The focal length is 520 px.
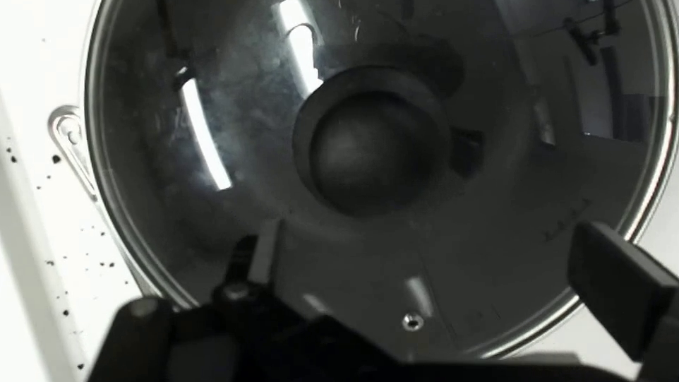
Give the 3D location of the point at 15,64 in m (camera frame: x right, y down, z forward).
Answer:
(-0.233, -0.091, 0.365)

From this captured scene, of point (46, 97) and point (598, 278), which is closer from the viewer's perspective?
point (598, 278)

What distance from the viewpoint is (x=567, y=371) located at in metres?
0.097

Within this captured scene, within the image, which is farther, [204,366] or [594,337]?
[594,337]

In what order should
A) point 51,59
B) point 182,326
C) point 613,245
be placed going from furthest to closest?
point 51,59 > point 613,245 > point 182,326

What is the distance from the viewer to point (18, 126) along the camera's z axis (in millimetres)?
374

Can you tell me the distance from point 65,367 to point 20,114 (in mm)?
205

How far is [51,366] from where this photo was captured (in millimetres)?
413

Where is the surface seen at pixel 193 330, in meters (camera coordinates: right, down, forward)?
(-0.031, 0.030, 0.110)

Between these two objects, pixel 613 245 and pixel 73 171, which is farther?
pixel 73 171

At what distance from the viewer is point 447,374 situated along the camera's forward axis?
92mm

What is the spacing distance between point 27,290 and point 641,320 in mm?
411

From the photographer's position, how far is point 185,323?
0.362 feet

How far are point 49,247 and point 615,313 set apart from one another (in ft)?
1.258

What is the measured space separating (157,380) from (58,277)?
35.6cm

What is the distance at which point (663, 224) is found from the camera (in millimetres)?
345

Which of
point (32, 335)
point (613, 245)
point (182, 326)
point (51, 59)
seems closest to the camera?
point (182, 326)

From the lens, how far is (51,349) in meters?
0.410

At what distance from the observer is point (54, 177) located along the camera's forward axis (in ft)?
1.232

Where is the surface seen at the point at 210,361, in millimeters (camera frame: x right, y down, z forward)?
(-28, 37, 112)

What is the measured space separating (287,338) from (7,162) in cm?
37.5

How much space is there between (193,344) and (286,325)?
0.022 meters

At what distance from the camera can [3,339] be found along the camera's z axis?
1.418ft
